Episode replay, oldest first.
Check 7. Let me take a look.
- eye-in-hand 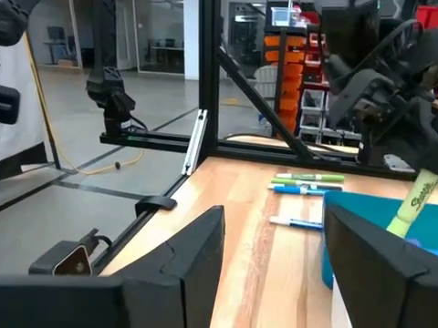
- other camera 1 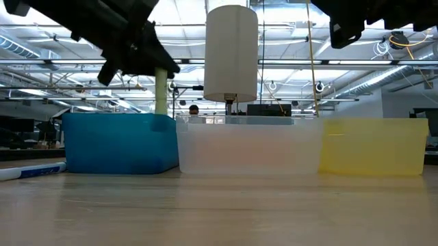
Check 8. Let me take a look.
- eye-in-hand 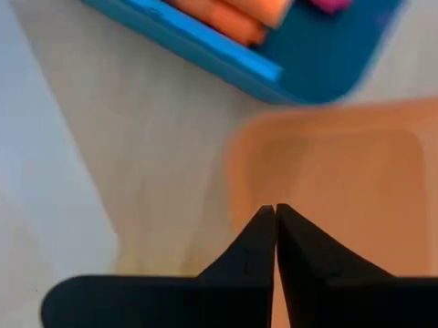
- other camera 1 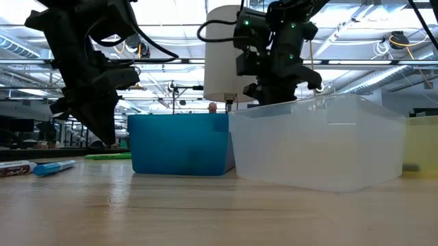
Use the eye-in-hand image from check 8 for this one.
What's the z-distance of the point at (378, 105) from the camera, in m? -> The distance between the lens and the point at (378, 105) is 0.16 m.
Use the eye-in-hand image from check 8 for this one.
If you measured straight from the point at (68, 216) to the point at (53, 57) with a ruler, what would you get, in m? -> The actual distance between the point at (68, 216) and the point at (53, 57) is close to 0.09 m.
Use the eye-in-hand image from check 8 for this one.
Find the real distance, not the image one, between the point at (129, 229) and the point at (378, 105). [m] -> From the point at (129, 229) to the point at (378, 105) it is 0.16 m.
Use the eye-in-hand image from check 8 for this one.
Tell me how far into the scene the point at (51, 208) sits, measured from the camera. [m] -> The camera is separated from the point at (51, 208) by 0.17 m.
